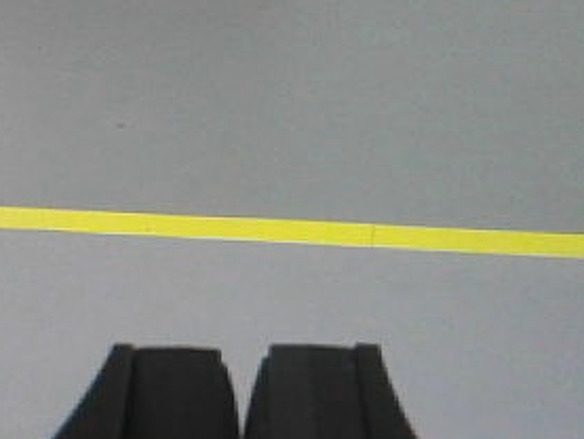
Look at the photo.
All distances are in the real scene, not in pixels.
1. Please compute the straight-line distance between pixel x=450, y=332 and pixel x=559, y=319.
0.14m.
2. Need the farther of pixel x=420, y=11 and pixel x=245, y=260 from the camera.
Pixel x=420, y=11.
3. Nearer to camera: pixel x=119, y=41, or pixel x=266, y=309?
Pixel x=266, y=309.
